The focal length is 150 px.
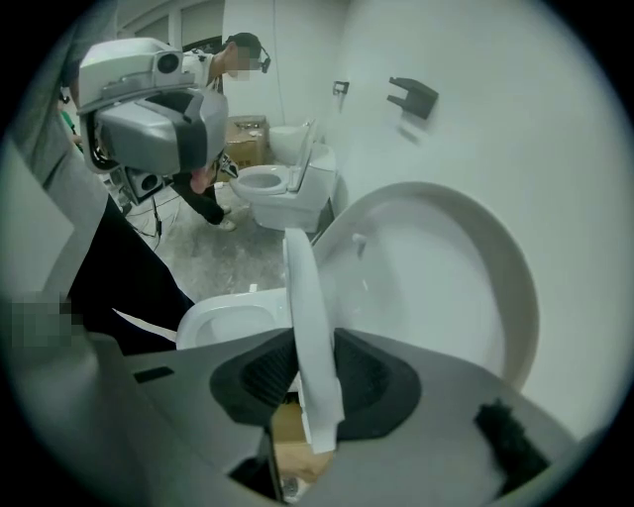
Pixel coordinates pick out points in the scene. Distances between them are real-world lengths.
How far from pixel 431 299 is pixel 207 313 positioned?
66.6cm

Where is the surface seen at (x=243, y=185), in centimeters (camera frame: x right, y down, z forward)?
(-48.8, -45.2, 86.9)

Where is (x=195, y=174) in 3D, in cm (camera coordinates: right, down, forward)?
(-9.5, -6.3, 8.9)

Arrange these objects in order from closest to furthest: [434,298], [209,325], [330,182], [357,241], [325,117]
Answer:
1. [434,298]
2. [357,241]
3. [209,325]
4. [330,182]
5. [325,117]

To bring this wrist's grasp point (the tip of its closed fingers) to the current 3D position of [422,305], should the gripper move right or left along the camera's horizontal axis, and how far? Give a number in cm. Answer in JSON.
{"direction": "right", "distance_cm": 12.0}

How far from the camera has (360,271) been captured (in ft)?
0.82

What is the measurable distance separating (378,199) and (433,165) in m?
0.34

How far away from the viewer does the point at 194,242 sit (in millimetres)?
1035

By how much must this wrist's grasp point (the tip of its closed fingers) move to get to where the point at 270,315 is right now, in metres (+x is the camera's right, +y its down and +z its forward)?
(-0.161, 0.166, 0.396)

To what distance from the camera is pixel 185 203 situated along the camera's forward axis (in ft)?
4.01

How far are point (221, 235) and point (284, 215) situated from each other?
22.21 inches

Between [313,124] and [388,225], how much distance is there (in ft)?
2.81

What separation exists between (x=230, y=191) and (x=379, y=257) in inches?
66.34

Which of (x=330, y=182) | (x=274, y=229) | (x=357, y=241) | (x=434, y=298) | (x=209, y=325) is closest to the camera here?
(x=434, y=298)

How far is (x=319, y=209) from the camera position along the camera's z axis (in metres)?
1.02

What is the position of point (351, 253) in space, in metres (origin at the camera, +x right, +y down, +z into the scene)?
(0.058, -0.001, 0.254)

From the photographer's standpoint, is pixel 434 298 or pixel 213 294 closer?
pixel 434 298

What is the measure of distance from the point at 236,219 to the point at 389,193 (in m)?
1.35

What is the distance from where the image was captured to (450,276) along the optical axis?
0.12 metres

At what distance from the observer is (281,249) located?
44.80 inches

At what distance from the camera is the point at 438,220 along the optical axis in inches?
4.92

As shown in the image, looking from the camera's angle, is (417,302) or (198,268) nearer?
(417,302)

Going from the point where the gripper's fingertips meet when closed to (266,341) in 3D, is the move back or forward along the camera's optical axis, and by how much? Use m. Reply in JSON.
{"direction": "back", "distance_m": 0.020}

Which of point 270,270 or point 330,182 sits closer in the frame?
point 330,182

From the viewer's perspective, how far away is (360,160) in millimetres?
768

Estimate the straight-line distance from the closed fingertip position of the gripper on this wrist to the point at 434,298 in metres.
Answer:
0.14

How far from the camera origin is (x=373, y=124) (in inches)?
23.01
